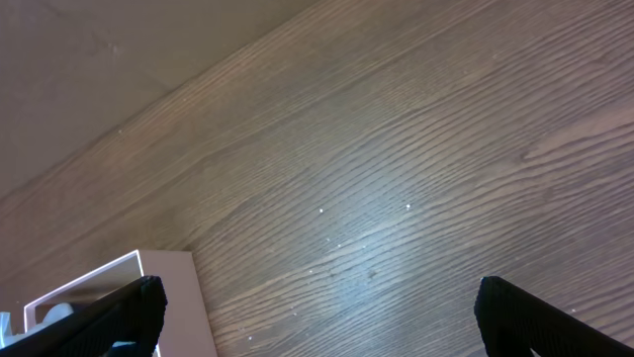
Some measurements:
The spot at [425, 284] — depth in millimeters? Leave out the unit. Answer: 390
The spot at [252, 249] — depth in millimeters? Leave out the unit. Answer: 463
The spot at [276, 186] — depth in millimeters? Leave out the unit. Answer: 476
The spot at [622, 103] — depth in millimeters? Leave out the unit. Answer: 378
